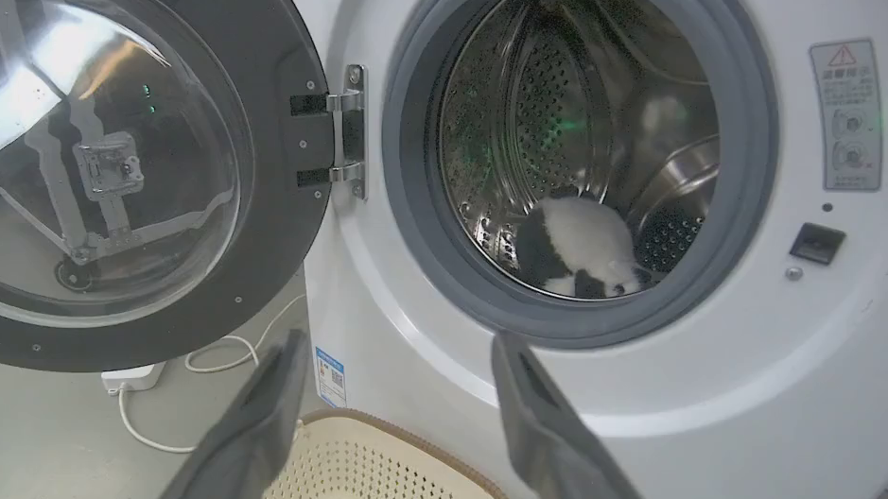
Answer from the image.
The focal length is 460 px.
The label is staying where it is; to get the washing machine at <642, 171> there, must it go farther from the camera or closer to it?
closer

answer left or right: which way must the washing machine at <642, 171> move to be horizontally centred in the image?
left

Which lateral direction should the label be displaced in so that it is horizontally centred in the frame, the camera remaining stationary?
left

